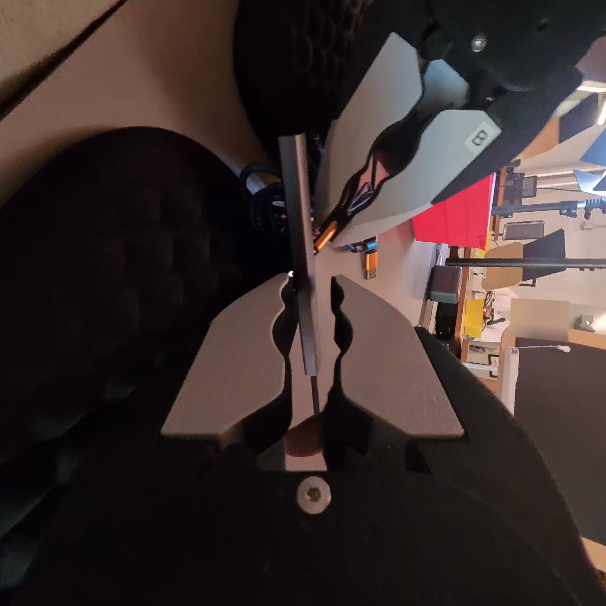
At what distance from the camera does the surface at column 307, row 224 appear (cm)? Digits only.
11.6
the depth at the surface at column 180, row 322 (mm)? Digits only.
106
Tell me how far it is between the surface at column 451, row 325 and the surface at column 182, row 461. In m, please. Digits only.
2.138
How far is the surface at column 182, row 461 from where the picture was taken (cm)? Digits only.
6.0
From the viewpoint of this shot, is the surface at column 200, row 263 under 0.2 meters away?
Yes.
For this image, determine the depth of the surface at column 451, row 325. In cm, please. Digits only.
192.8
